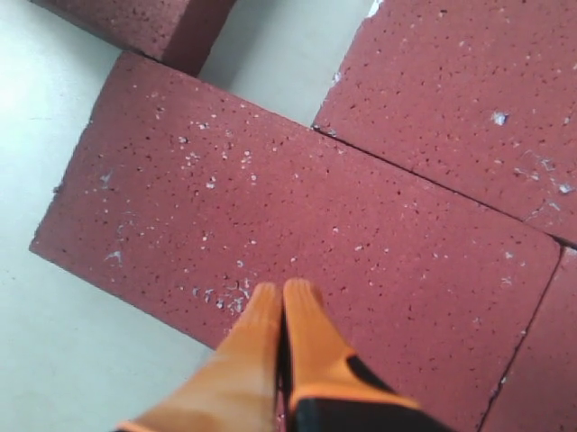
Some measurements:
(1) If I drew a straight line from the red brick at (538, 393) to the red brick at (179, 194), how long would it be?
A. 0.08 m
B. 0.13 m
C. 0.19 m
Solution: C. 0.19 m
